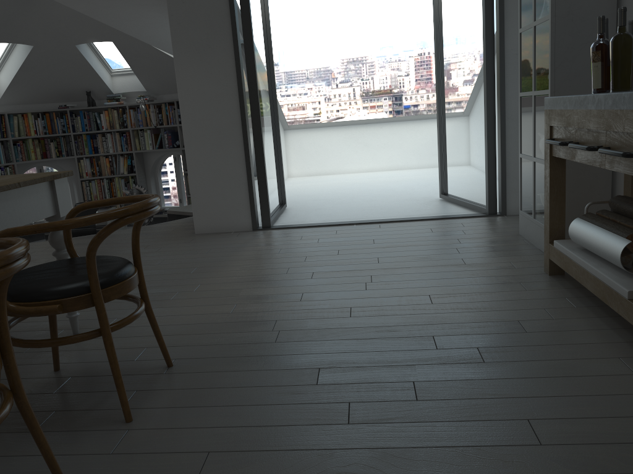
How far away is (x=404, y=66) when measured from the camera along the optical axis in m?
20.3

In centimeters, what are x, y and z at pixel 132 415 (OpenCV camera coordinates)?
(-64, 68, 190)

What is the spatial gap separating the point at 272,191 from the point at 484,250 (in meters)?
8.75

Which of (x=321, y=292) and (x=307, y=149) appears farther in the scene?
(x=307, y=149)

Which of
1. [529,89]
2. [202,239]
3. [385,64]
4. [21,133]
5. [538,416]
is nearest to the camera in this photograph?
[538,416]

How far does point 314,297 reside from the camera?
117 inches

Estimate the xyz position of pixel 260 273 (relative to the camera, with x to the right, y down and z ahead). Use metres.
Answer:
(-0.36, 0.34, 3.50)

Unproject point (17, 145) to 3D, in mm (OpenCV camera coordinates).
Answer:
(-4661, -1175, 8546)

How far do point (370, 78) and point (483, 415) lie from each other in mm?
20001

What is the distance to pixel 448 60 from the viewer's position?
27.5m

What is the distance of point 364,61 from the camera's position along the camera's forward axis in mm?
20676

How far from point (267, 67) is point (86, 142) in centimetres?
415

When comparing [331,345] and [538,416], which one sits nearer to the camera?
[538,416]

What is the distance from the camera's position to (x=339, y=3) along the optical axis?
20.5 metres

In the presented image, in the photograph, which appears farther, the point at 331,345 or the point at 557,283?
the point at 557,283

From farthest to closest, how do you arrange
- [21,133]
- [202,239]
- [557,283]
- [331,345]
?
1. [21,133]
2. [202,239]
3. [557,283]
4. [331,345]

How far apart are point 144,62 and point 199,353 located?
277 inches

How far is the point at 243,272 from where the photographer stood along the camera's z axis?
3551 mm

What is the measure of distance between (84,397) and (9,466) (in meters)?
0.41

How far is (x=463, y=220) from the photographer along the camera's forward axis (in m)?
4.57

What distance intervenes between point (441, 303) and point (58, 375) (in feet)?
5.76

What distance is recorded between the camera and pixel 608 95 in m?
2.15

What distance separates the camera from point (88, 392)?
82.1 inches
